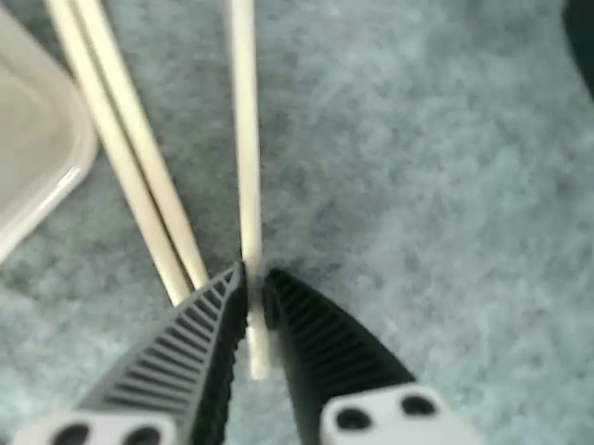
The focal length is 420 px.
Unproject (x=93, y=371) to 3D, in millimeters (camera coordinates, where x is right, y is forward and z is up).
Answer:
(-61, 127, -44)

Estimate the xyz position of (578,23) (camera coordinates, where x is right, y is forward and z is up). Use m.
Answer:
(0.079, 0.116, 0.056)

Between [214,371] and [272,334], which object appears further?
[272,334]

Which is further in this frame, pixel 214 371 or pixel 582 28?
pixel 582 28

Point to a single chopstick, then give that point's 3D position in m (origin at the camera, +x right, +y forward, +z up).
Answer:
[243,139], at (-0.015, 0.117, 0.024)

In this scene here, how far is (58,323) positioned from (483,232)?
0.128m

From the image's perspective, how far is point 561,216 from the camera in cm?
11.9

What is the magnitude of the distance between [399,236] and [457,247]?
1.7cm

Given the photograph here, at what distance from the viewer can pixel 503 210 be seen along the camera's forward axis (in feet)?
0.393

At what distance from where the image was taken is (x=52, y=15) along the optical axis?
120 millimetres

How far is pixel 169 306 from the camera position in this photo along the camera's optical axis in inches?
4.90

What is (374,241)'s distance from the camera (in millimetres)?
122

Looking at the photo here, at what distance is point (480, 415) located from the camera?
0.124 m

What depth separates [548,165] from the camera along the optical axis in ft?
0.389

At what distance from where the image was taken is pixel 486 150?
119 mm

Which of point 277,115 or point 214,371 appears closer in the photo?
point 214,371

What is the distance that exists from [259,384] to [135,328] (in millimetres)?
41

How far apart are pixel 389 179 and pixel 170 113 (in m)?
0.066
